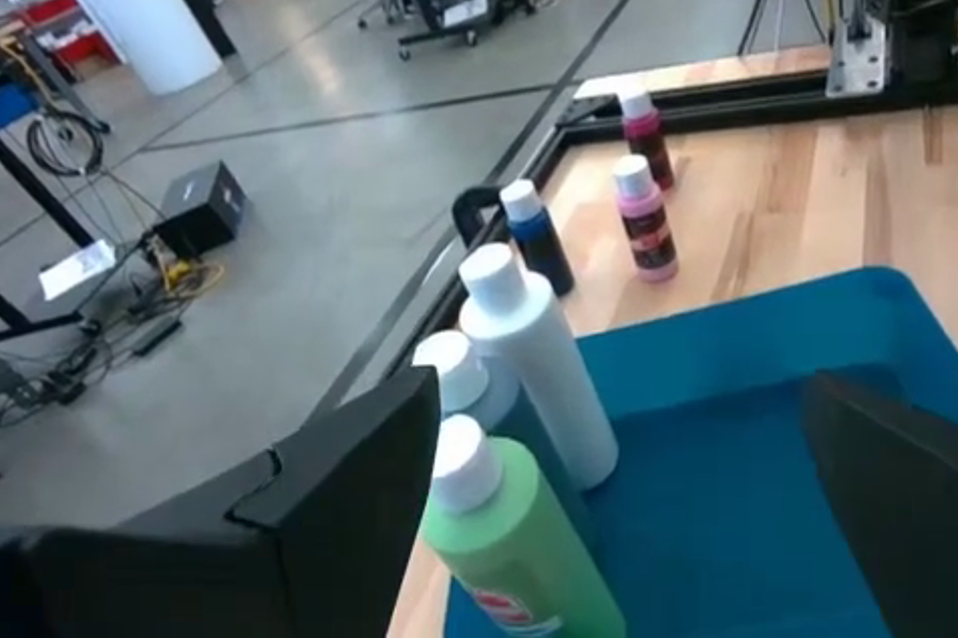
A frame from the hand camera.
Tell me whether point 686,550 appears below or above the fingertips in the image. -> below
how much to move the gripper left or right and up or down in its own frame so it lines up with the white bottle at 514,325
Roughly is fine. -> left: 34 mm and down: 70 mm
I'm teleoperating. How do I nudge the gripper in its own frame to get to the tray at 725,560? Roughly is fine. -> right: 73 mm, down: 193 mm and forward: 168 mm
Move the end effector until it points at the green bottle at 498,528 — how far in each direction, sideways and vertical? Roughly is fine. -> left: 33 mm and down: 104 mm
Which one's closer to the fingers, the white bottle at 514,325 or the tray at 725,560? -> the white bottle
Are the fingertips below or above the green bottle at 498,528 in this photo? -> above
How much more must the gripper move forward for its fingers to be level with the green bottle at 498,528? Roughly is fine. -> around 88 mm
